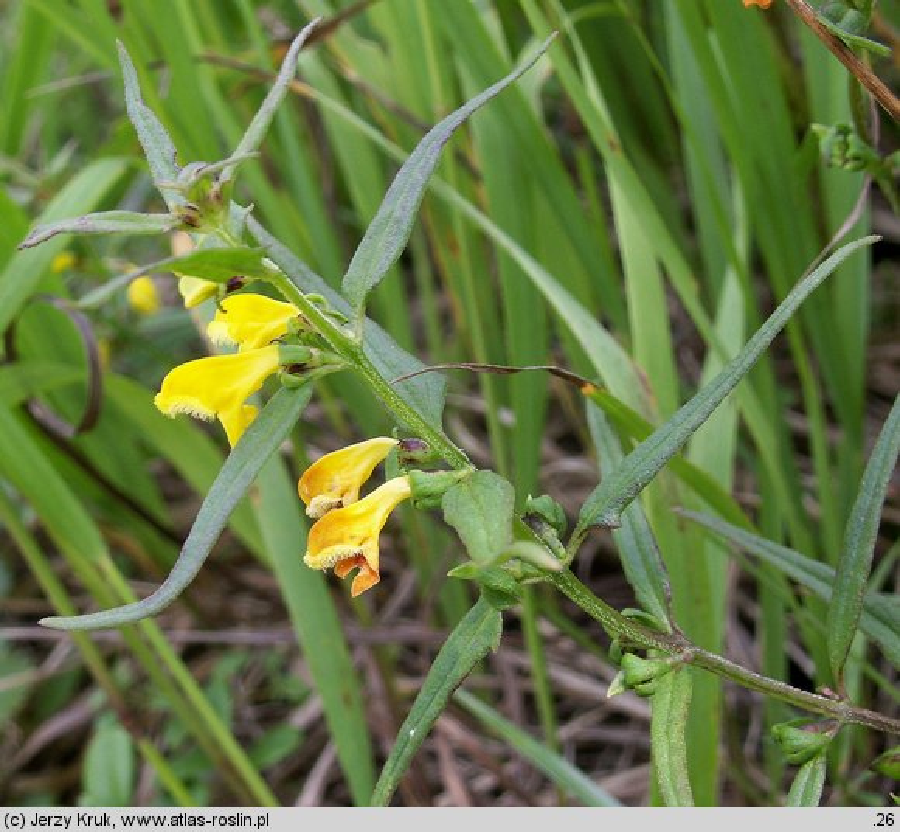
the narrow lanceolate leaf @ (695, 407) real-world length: 5 centimetres
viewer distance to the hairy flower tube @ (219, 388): 18 centimetres
